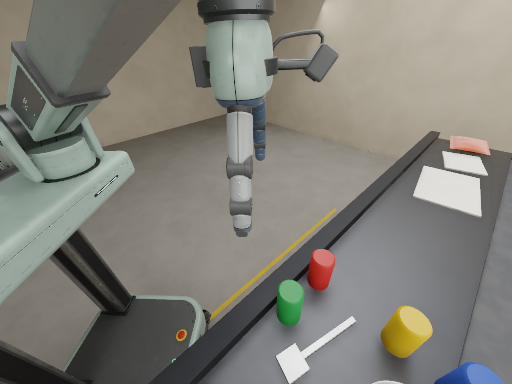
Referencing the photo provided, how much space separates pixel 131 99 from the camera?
11.833 feet

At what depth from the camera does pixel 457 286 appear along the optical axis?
0.52 meters

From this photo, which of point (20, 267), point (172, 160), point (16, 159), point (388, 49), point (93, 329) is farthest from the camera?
point (172, 160)

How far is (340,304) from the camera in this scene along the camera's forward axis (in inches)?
19.66

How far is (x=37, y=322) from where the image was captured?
129.9 centimetres

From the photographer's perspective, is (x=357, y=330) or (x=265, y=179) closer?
(x=357, y=330)

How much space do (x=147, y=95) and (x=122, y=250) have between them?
10.240ft

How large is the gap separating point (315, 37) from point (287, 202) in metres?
2.48

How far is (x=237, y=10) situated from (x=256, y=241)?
5.603ft

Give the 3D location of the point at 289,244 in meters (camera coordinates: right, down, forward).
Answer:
(0.278, 0.436, 1.719)

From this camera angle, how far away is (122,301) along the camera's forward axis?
1.04 m

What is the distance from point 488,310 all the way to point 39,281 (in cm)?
241.4

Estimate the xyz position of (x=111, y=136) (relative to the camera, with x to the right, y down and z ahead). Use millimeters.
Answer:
(-2537, -974, 3632)

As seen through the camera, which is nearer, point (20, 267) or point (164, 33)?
point (20, 267)

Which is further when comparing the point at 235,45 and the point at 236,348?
the point at 236,348

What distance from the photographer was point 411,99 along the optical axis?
2.44m

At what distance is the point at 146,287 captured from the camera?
1.46m

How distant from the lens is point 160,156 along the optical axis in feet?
10.51

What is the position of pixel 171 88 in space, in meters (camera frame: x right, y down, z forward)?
(-1.619, -1.982, 3.963)

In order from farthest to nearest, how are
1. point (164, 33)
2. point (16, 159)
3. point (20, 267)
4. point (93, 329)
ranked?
point (164, 33) → point (93, 329) → point (16, 159) → point (20, 267)

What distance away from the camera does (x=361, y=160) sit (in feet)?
9.33

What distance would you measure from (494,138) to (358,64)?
5.444ft

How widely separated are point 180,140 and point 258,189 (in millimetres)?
2119
